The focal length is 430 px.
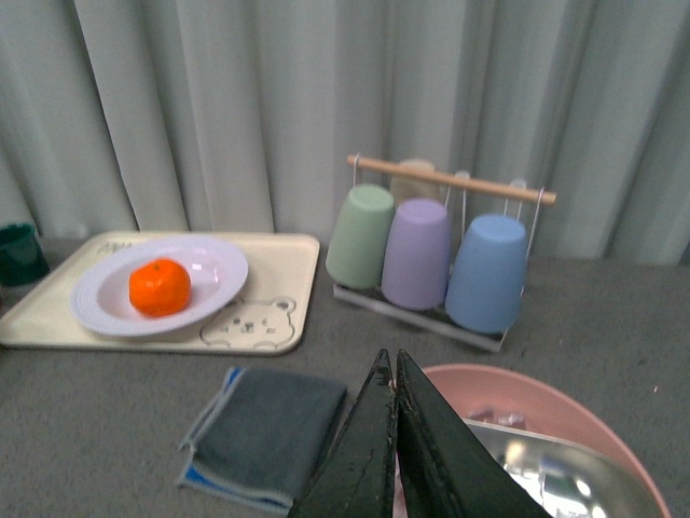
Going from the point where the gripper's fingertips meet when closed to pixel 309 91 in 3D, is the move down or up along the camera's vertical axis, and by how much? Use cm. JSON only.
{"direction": "up", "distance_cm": 25.9}

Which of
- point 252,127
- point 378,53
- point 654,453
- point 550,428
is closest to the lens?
point 550,428

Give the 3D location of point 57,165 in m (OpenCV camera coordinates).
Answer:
(-0.447, -0.153, 0.661)

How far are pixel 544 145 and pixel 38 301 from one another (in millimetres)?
744

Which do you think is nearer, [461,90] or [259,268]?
[461,90]

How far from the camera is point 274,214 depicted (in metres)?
0.722

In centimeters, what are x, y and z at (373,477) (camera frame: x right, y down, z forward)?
(0.4, 3.1, 6.3)

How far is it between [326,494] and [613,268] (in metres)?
0.729

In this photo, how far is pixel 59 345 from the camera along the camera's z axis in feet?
1.661

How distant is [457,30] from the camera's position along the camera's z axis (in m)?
0.527

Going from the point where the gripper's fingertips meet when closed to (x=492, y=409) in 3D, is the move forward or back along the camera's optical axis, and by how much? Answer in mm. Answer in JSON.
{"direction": "forward", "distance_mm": 244}

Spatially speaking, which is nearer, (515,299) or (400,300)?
(515,299)

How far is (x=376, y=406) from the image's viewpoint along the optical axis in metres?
0.079

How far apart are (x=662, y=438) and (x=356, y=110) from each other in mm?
511

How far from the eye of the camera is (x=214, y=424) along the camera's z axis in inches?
15.57

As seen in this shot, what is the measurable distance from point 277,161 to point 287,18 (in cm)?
19.7

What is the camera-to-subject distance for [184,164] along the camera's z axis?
0.669m

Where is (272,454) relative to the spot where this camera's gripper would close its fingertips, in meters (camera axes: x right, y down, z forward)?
(-0.071, 0.142, 0.268)

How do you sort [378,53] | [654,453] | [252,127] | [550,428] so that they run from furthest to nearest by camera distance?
[252,127], [378,53], [654,453], [550,428]

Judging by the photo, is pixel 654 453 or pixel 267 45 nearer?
pixel 654 453

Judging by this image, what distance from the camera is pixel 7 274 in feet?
2.011

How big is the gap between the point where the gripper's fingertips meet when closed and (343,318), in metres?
0.458

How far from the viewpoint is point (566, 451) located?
28.3 centimetres

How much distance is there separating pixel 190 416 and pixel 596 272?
598mm

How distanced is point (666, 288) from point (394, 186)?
423 mm

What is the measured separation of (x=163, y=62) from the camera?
23.16 inches

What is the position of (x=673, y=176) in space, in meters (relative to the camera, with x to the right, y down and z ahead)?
(0.475, -0.127, 0.616)
